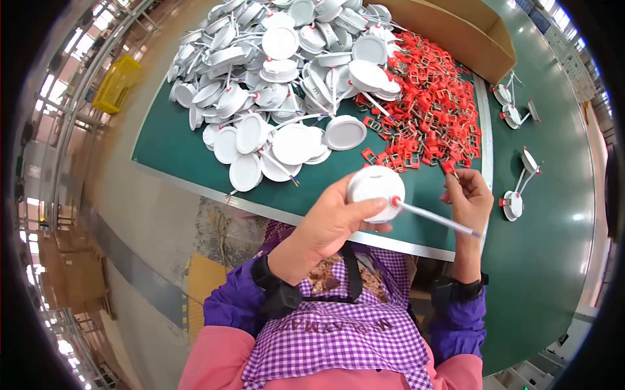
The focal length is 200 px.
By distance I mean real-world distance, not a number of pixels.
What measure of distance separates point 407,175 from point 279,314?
0.32 metres

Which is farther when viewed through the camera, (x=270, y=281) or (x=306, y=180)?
(x=306, y=180)

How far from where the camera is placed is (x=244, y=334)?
0.20m

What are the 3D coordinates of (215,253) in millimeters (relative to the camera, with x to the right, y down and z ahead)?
(-661, 404, 1137)

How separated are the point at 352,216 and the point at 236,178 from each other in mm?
237

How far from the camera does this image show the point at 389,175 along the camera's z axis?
0.22 metres

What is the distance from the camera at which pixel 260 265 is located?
0.25 meters

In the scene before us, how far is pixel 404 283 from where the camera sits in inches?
15.69

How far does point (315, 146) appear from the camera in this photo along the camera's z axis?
340 millimetres

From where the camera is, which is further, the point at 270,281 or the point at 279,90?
the point at 279,90

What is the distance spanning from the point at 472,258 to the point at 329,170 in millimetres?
282

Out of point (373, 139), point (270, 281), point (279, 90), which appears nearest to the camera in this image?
point (270, 281)

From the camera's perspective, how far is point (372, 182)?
218 millimetres

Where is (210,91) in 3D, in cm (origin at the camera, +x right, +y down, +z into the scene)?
(-22.6, -21.4, 34.0)

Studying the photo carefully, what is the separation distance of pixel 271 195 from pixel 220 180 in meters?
0.11

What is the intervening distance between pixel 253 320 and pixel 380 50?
1.669 feet

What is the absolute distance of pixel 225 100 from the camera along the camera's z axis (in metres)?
0.32

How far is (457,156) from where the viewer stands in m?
0.31

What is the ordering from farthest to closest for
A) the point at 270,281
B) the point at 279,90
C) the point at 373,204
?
the point at 279,90, the point at 270,281, the point at 373,204

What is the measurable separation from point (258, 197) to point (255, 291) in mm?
174

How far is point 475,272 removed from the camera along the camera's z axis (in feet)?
0.71

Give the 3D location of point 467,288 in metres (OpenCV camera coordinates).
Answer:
(0.241, 0.155, 0.223)
